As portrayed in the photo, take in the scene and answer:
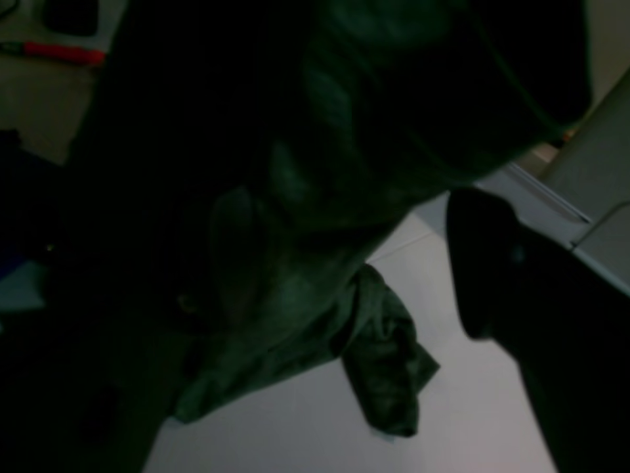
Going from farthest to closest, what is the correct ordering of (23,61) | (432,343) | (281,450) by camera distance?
(23,61) > (432,343) > (281,450)

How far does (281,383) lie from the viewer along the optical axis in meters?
0.237

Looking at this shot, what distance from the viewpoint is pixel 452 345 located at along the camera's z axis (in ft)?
0.965

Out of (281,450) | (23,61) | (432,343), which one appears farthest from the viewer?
(23,61)

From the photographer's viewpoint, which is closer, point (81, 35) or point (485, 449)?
point (485, 449)

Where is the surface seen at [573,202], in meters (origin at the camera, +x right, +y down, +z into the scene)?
(0.329, -0.043, 0.425)

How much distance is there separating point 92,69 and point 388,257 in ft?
1.462

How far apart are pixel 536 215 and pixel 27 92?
61.8 centimetres

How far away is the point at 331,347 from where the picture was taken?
0.851ft

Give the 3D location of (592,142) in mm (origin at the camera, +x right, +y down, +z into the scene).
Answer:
(334, -114, 398)

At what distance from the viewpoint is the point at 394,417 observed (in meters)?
0.233

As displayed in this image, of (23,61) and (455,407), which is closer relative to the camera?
(455,407)

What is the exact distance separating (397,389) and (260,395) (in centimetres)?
9.3

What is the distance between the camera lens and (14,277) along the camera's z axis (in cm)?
25.0

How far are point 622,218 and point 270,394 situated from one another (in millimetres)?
441

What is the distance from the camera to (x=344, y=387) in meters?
0.243

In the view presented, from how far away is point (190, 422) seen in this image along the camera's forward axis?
21.2cm

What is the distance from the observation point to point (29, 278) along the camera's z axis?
9.90 inches

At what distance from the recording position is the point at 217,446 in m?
0.206

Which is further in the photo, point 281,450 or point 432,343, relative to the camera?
point 432,343

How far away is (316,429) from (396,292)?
14.0cm

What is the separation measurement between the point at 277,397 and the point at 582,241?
1.390 feet

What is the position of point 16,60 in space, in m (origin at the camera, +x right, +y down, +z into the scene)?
(-0.350, -0.208, 0.458)
